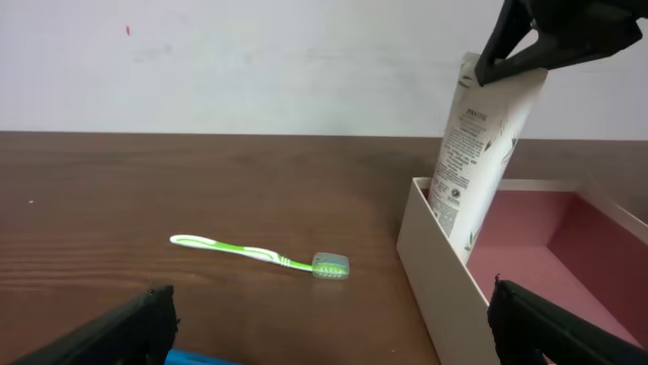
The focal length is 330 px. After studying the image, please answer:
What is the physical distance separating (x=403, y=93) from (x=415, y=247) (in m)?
0.38

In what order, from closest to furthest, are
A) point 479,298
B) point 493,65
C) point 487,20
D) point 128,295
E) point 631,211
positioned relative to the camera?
point 479,298, point 493,65, point 128,295, point 631,211, point 487,20

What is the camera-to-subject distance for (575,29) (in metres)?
0.16

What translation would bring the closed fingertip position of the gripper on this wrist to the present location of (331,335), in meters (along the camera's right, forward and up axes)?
(0.005, 0.178, -0.092)

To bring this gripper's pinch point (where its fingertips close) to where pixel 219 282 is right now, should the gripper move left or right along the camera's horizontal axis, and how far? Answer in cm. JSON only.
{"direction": "left", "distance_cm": 10.0}

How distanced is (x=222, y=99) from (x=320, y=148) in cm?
18.9

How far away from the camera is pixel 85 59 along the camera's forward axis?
507mm

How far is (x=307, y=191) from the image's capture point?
0.46 m

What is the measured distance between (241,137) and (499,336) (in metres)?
0.56

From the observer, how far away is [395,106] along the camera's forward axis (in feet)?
2.02

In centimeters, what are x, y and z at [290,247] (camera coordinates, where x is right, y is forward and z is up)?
(-3.9, 35.9, -7.0)

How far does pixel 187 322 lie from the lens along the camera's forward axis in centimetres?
27.2

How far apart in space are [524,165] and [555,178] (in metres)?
0.05

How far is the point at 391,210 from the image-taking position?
1.429 feet

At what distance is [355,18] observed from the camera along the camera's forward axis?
52.4 cm

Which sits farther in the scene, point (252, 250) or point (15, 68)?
point (15, 68)

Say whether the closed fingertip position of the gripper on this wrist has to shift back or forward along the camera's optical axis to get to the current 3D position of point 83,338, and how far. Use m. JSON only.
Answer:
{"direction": "back", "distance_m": 0.029}

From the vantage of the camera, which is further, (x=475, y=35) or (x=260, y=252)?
(x=475, y=35)

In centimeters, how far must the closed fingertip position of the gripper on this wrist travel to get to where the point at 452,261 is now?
17.1

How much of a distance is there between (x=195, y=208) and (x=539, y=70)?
0.37 metres

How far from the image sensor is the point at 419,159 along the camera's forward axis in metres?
0.57

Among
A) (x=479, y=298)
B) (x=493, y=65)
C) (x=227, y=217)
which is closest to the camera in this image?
(x=479, y=298)

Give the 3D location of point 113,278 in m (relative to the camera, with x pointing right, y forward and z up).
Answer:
(-0.199, 0.305, -0.089)

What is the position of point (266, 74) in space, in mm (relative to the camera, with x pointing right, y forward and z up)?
(-100, 554, 183)

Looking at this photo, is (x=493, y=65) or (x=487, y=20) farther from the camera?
(x=487, y=20)

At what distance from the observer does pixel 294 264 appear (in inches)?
12.84

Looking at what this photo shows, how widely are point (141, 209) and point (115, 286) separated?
0.12 metres
